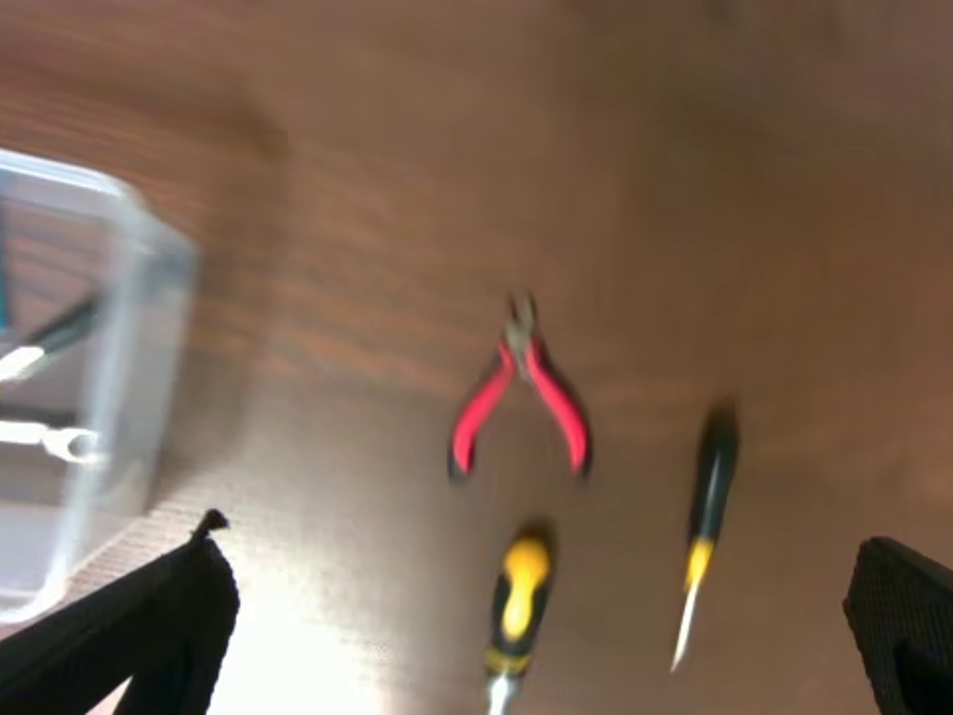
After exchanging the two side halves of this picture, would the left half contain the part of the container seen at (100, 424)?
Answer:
no
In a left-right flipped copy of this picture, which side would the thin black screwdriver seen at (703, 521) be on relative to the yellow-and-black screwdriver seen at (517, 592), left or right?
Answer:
left
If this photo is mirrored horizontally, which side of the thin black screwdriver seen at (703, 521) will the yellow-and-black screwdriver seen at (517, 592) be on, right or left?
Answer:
right
